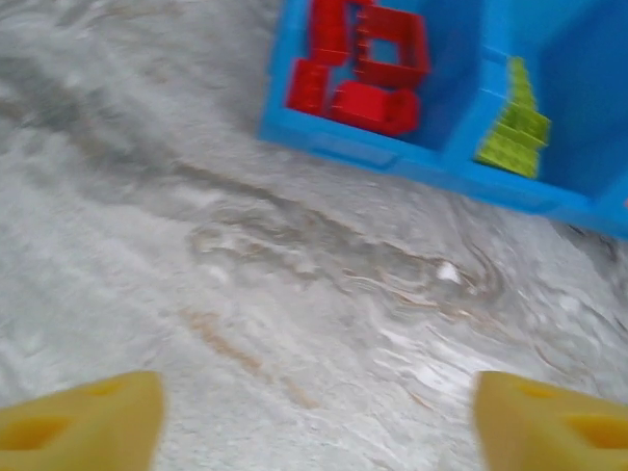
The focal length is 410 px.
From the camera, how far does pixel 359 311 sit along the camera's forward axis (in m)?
0.334

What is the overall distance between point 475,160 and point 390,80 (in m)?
0.110

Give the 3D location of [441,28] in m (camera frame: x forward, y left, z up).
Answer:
(0.377, -0.118, 0.191)

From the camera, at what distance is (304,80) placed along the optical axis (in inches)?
13.76

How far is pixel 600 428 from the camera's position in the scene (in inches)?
2.72

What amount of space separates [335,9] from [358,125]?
0.117 m

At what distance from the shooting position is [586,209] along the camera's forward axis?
355 mm

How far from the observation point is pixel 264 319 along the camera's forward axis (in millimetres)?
312

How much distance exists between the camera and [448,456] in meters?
0.321

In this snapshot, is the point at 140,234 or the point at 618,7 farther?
the point at 618,7

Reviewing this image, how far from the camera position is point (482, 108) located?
0.291 metres

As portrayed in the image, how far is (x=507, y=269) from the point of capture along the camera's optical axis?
0.383 metres

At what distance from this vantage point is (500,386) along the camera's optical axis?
0.262 feet

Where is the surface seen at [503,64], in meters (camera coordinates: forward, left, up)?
(0.293, -0.136, 0.123)

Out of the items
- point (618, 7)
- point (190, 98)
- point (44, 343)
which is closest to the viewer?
point (44, 343)

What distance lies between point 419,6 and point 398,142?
0.662ft

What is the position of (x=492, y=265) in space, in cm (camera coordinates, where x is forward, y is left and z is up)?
(37.9, -16.6, -2.8)

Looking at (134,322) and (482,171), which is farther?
(482,171)

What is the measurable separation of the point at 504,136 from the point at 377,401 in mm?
275

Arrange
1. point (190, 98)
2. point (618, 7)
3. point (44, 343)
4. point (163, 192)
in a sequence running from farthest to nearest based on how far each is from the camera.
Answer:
point (618, 7), point (190, 98), point (163, 192), point (44, 343)

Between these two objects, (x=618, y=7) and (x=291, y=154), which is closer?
(x=291, y=154)

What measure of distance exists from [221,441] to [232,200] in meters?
0.180

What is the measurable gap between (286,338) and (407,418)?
0.116m
